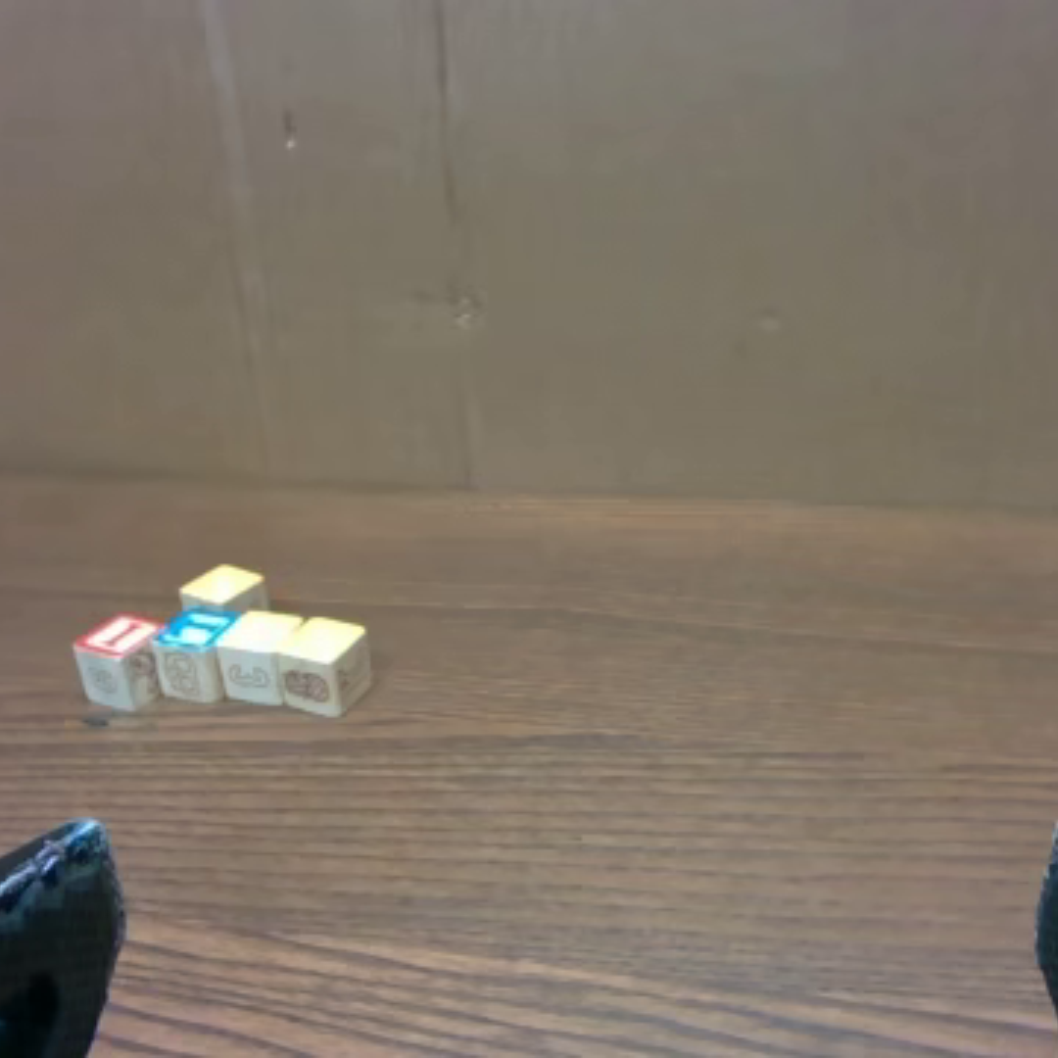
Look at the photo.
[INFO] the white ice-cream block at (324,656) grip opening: 4.1 cm
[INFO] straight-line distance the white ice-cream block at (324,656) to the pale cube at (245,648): 3.8 cm
